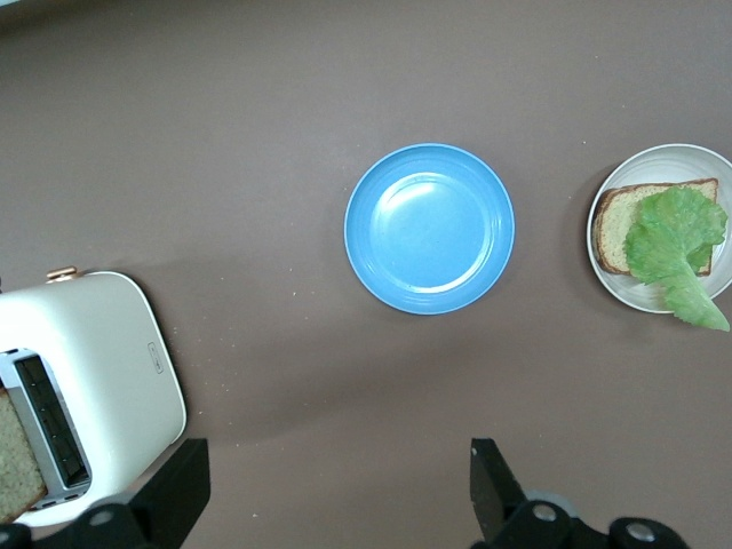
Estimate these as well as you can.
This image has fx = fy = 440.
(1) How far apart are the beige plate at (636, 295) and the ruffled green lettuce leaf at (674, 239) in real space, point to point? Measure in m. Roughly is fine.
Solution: 0.08
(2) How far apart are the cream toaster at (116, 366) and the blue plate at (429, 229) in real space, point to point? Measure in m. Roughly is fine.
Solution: 0.37
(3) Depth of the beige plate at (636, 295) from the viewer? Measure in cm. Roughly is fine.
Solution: 54
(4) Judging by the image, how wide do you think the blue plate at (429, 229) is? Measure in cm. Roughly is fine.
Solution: 20
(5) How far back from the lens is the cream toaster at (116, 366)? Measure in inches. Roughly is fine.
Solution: 17
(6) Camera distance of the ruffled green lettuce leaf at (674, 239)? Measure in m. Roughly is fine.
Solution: 0.49
